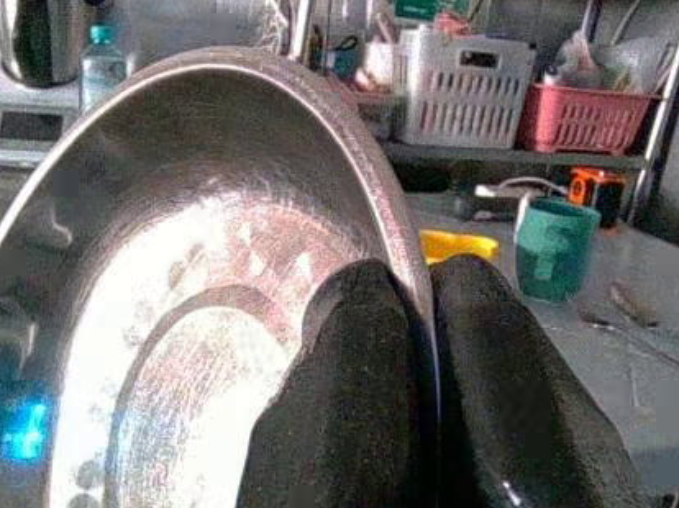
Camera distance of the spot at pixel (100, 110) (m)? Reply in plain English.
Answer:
From where the picture was taken, the spot at pixel (100, 110) is about 0.165 m away.
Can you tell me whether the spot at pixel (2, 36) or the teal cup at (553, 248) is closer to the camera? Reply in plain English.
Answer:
Between the spot at pixel (2, 36) and the teal cup at (553, 248), the one closer to the camera is the teal cup at (553, 248).
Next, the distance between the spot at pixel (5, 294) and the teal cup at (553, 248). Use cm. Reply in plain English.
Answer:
The distance from the spot at pixel (5, 294) to the teal cup at (553, 248) is 55.2 cm.
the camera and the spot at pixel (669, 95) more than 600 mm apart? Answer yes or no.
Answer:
Yes.
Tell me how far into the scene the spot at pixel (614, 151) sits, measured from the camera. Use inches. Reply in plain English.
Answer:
The camera sees the spot at pixel (614, 151) at a depth of 50.0 in.
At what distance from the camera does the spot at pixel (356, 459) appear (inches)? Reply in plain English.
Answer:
Seen from the camera, the spot at pixel (356, 459) lies at a depth of 2.4 in.
